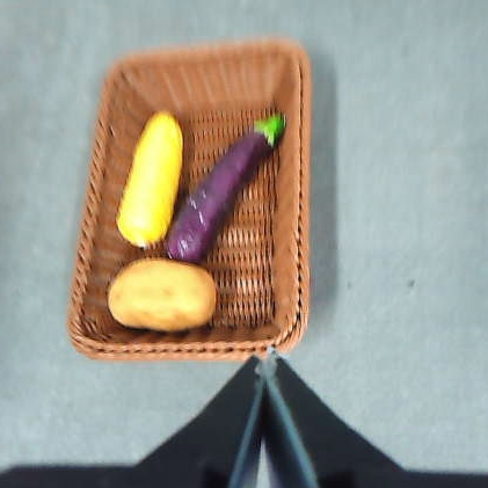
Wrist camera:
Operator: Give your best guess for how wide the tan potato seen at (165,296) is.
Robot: Roughly 5.4 cm.
